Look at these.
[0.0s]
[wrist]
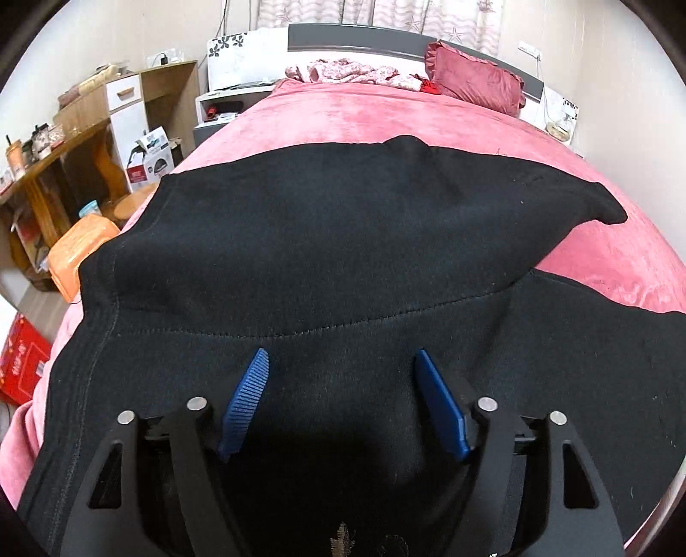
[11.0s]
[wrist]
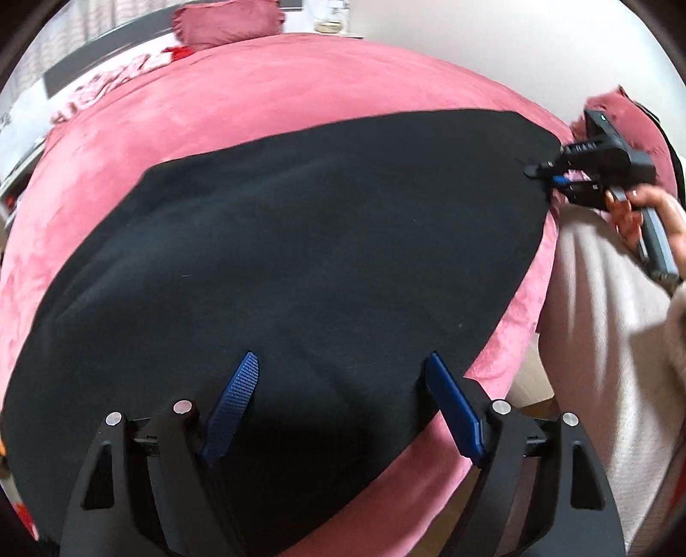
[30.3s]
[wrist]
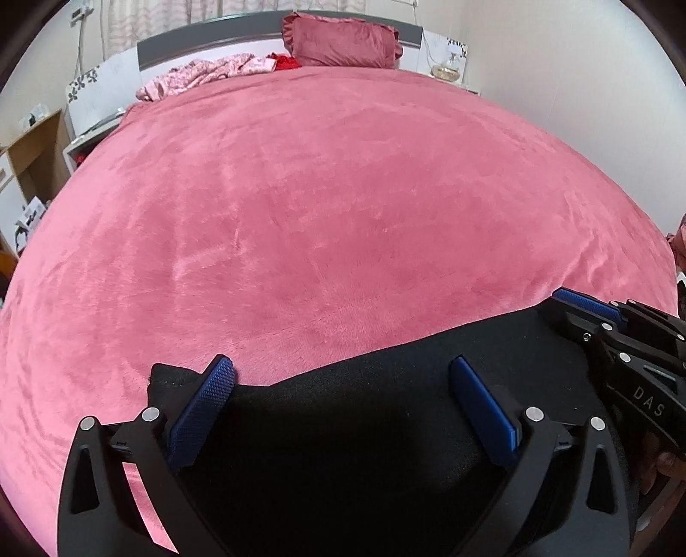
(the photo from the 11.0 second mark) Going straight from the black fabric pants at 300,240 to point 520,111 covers 0.69 meters.
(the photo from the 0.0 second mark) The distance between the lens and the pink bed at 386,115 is 0.41 meters.
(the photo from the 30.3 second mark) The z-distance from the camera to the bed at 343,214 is 0.18 meters.
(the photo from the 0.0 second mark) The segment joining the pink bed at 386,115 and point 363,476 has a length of 0.51 meters.
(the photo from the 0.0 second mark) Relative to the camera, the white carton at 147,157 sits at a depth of 0.81 meters.
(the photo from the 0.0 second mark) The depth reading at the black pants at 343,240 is 0.14 meters.
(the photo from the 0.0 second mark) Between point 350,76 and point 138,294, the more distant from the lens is point 350,76.
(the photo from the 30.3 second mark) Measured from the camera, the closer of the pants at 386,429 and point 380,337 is the pants at 386,429.
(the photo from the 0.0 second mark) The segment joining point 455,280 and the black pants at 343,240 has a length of 0.06 meters.
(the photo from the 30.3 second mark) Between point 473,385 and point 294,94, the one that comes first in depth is point 473,385.
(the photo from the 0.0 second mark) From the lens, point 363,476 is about 0.08 meters away.
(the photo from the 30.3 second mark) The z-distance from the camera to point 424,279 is 0.15 meters.
